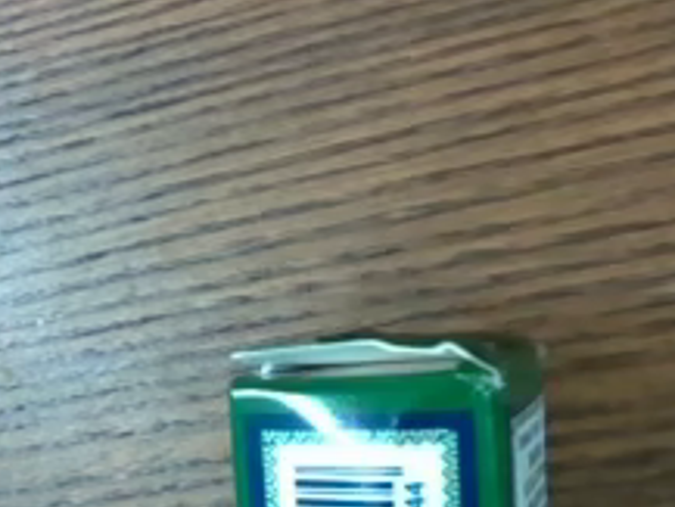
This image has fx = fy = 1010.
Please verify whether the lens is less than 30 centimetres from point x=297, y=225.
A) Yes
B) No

A) Yes

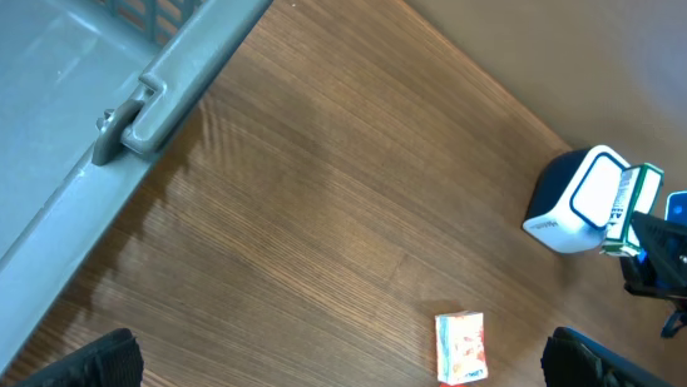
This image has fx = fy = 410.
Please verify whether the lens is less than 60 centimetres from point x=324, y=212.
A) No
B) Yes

B) Yes

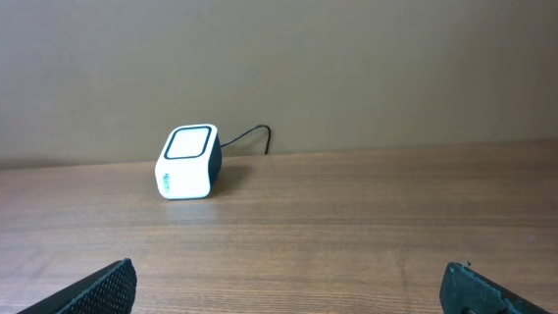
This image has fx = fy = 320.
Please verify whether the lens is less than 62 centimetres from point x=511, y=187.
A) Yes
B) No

A) Yes

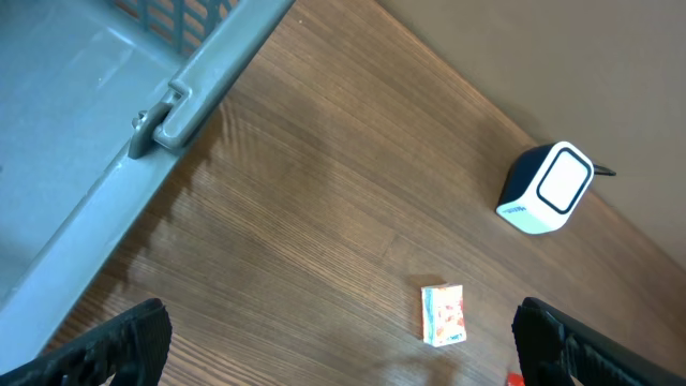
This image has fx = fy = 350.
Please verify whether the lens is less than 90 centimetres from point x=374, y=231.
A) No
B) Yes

B) Yes

